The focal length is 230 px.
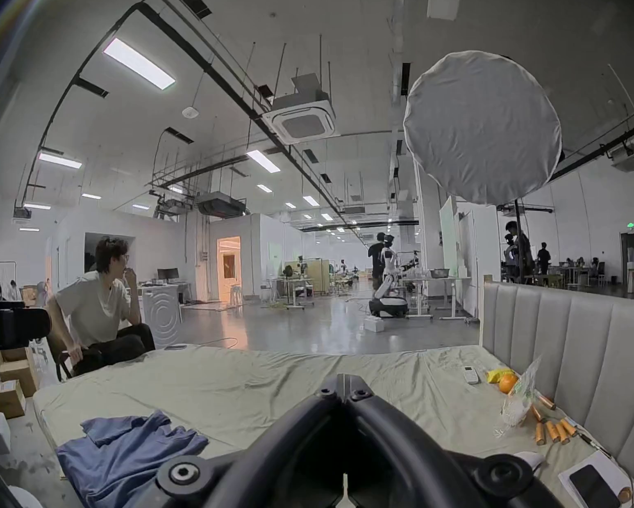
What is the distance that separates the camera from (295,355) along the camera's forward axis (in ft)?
3.885

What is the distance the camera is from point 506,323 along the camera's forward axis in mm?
722

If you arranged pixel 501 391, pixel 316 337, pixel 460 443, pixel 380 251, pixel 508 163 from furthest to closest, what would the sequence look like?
pixel 380 251 → pixel 316 337 → pixel 508 163 → pixel 501 391 → pixel 460 443

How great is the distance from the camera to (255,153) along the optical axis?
4559 mm

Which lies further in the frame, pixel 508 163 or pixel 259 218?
pixel 259 218

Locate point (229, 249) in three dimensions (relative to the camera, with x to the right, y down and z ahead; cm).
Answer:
(-312.7, -19.6, 802.3)

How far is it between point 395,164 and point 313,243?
386.0cm

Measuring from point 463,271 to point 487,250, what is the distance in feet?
2.960

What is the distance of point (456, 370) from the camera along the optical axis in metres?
0.761

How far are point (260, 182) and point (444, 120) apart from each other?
812.6 cm

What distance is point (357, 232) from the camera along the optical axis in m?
7.818

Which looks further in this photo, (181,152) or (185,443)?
(181,152)

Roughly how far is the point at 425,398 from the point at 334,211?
7.950m

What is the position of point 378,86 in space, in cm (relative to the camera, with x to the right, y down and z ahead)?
(133.7, -411.3, 463.2)

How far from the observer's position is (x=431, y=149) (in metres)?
1.107

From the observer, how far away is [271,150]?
198.97 inches

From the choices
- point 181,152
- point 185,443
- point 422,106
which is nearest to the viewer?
point 185,443

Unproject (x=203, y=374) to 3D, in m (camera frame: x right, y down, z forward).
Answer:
(-0.546, 0.538, 0.916)

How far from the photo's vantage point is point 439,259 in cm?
548.0

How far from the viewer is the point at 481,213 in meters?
2.667

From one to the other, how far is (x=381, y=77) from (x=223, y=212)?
622.1 centimetres

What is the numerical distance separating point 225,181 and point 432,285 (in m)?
7.418

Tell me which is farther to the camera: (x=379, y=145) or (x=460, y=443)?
(x=379, y=145)
